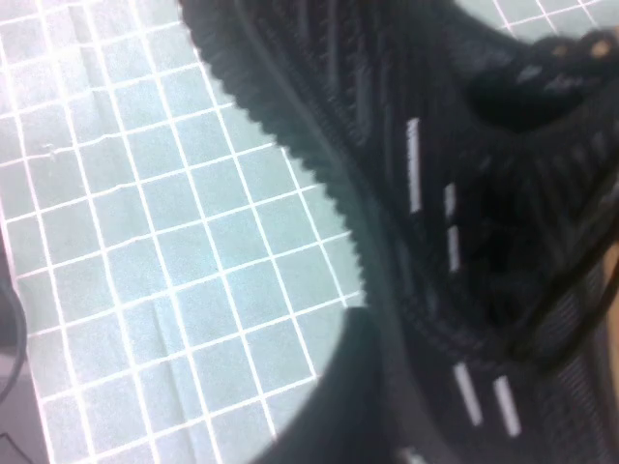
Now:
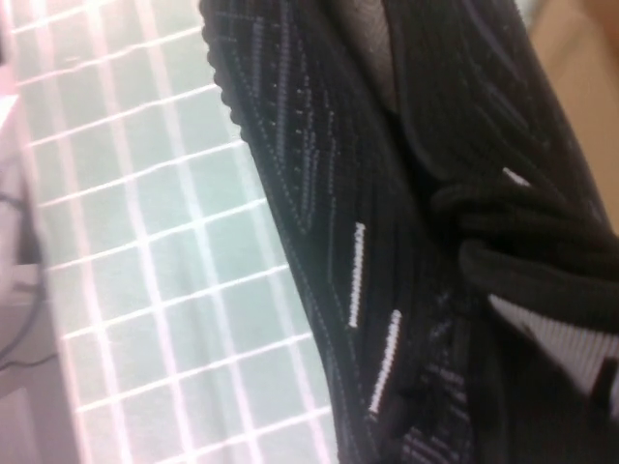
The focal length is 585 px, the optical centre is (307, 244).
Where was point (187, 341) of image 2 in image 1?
[163, 398]
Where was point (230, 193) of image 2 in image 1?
[200, 262]
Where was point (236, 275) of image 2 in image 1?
[207, 334]
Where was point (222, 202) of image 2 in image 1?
[193, 269]
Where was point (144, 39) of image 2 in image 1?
[118, 129]
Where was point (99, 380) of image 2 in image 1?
[77, 441]
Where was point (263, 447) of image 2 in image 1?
out of view
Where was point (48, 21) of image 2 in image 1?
[19, 113]
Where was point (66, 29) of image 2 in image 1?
[41, 120]
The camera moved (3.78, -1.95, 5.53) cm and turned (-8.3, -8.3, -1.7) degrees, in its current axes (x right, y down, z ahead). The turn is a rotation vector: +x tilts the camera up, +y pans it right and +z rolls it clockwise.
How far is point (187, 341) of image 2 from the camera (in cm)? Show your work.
Same point in image 1: (163, 398)
Lens distortion: small
With the camera's turn undone = (163, 398) rotated by (8.3, 8.3, 1.7) degrees = (250, 305)
Disparity in x = 250 - 187 = 63 px
Pixels from centre = 250 - 307 = -57 px
Depth = (focal length * move right - pixels from centre * move ahead) / disparity = (585 * 3.78 - (-57) * 5.53) / 63 = (2211.3 - (-315.21)) / 63 = 2526.51 / 63 = 40.1 cm
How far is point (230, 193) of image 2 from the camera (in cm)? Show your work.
Same point in image 1: (200, 262)
Lens distortion: small
With the camera's turn undone = (200, 262) rotated by (8.3, 8.3, 1.7) degrees = (286, 175)
Disparity in x = 286 - 230 = 56 px
Pixels from centre = 286 - 307 = -21 px
Depth = (focal length * move right - pixels from centre * move ahead) / disparity = (585 * 3.78 - (-21) * 5.53) / 56 = (2211.3 - (-116.13)) / 56 = 2327.43 / 56 = 41.6 cm
